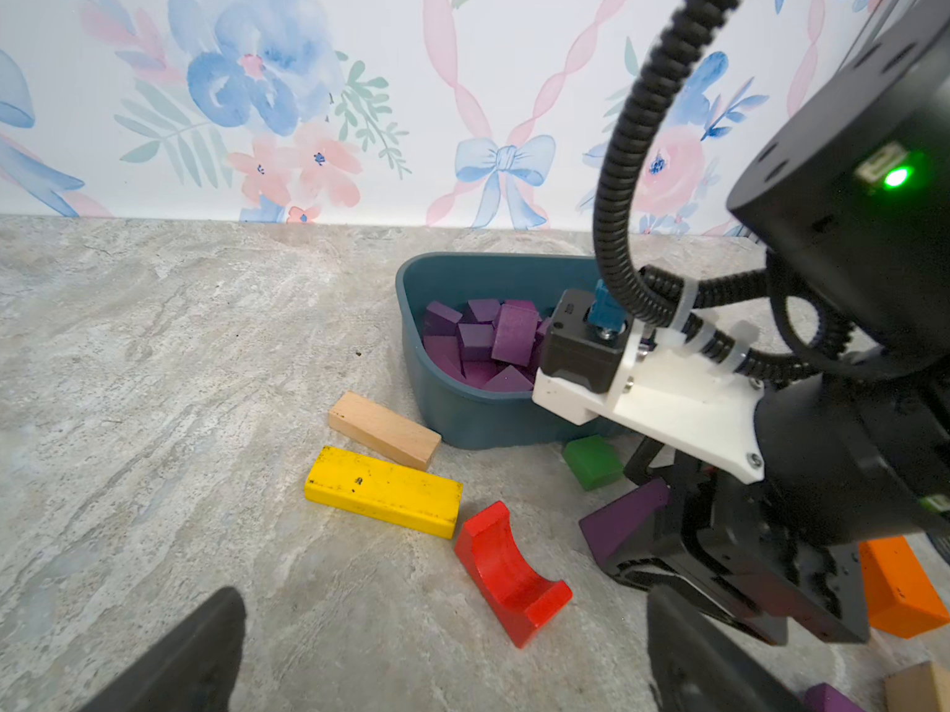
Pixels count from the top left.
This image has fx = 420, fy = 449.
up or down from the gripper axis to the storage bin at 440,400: down
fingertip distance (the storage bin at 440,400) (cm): 17
